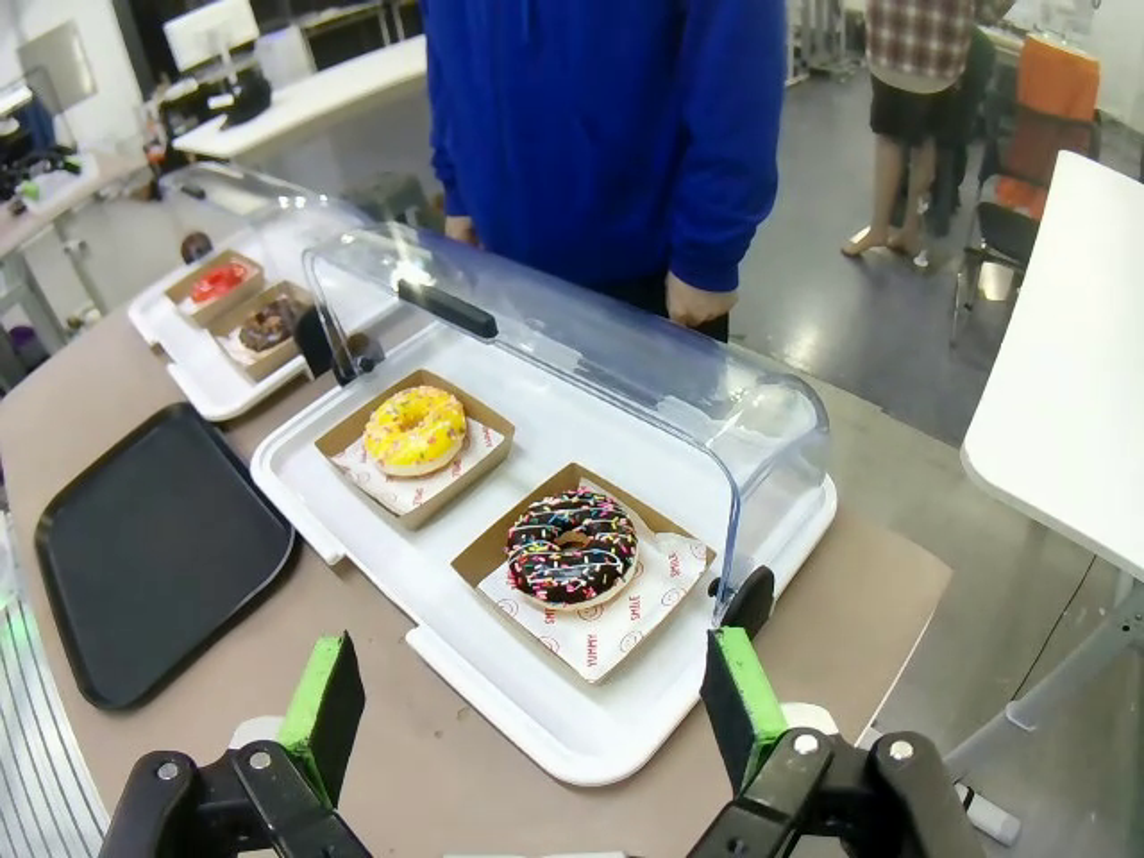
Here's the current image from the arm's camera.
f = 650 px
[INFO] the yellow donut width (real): 9.1 cm
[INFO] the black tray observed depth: 53.7 cm
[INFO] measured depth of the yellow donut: 54.6 cm
